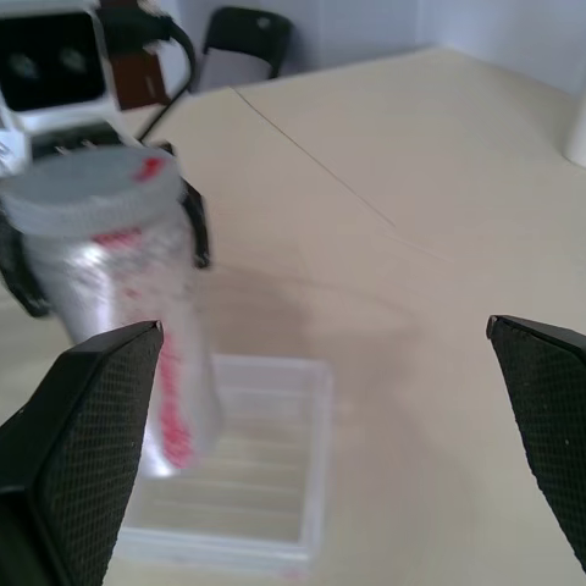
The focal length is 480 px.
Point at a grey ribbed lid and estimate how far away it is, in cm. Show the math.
Location: (104, 189)
Opposite edges: (4, 208), (180, 176)
Size in the image = sqrt((180 - 4)^2 + (208 - 176)^2) = 179 px
Physical size: about 5.0 cm
Depth = focal length * physical size / size in the image = 480 * 5.0 / 179 = 13.4 cm
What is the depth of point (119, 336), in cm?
8.8
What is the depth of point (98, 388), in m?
0.070
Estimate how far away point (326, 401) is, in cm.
27.3
